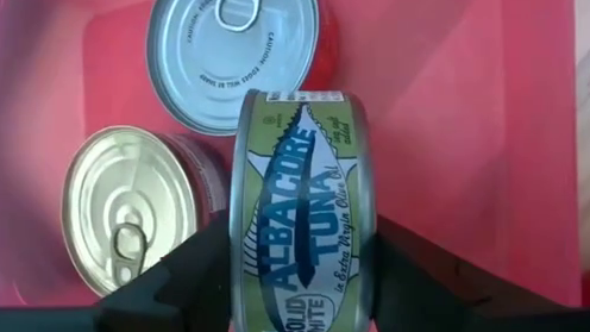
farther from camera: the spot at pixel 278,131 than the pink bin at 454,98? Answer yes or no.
No.
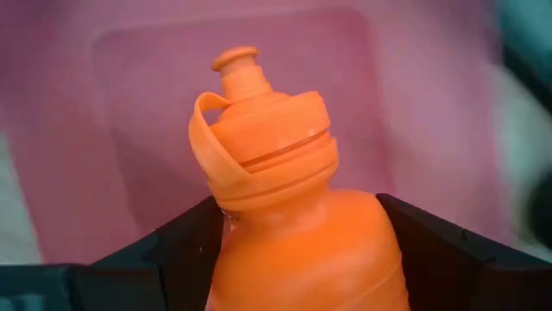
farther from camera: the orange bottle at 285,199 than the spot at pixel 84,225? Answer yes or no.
No.
